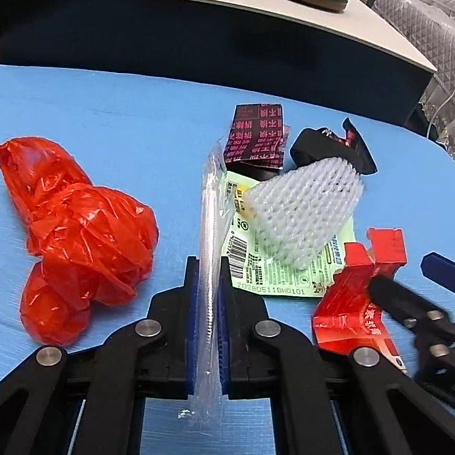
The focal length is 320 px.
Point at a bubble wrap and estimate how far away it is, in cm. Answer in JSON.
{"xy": [296, 209], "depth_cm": 20.7}
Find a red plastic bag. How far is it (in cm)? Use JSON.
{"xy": [94, 237], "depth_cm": 13.9}
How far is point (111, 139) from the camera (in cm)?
27.3
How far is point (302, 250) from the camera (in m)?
0.205
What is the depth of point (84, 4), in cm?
29.9
